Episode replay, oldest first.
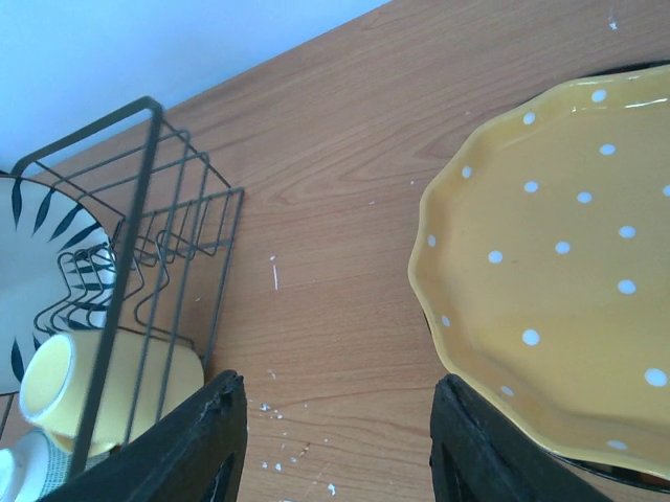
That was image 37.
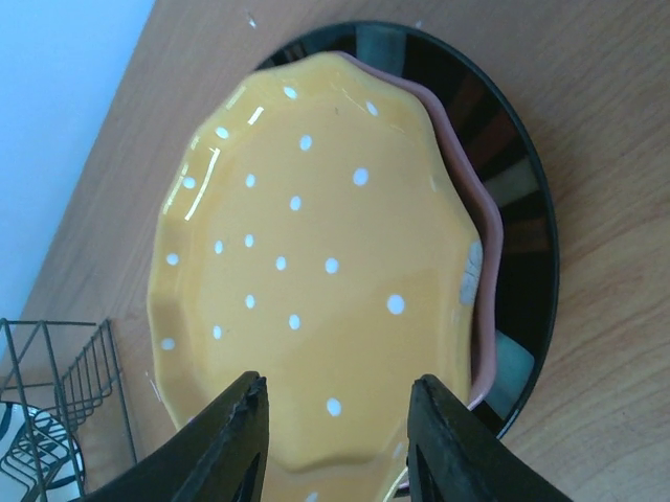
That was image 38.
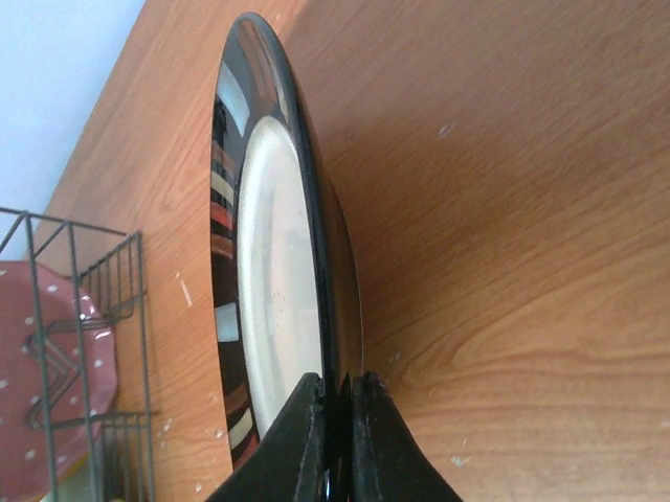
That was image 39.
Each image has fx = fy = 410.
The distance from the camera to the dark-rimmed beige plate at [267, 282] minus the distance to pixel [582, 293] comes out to 7.1 centimetres.
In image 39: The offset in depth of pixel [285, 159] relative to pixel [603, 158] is 3.8 centimetres.
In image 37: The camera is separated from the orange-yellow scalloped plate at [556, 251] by 20.4 centimetres.
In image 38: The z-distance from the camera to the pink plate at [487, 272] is 12.5 centimetres.
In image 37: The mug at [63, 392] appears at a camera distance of 25.8 centimetres.
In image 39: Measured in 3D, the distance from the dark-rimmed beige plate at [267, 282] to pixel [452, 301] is 9.1 centimetres.
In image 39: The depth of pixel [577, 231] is 13.6 centimetres.
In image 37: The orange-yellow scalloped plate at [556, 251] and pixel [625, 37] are 18.0 centimetres apart.
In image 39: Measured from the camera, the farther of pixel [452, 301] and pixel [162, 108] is pixel [162, 108].
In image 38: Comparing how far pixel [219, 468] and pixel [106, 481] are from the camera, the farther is pixel [106, 481].
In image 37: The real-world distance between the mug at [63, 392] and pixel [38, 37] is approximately 43.4 centimetres.
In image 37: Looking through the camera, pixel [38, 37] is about 47.1 centimetres away.
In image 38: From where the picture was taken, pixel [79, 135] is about 44.3 centimetres away.
